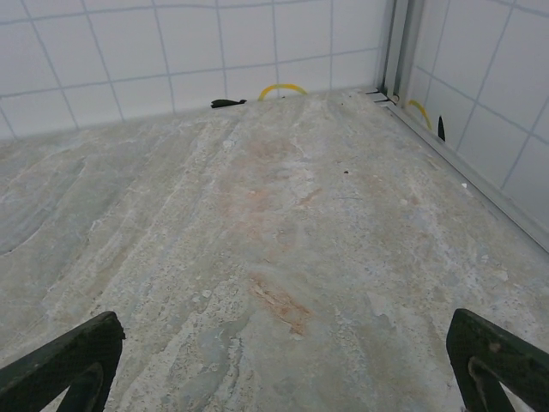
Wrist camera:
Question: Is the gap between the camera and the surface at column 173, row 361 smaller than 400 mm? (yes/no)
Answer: Yes

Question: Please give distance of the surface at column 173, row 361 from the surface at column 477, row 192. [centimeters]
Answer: 27.7 cm

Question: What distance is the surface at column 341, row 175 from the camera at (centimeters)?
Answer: 31.0 cm

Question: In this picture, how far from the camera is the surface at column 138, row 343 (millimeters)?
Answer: 197 mm

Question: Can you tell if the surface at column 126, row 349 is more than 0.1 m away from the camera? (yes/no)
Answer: Yes

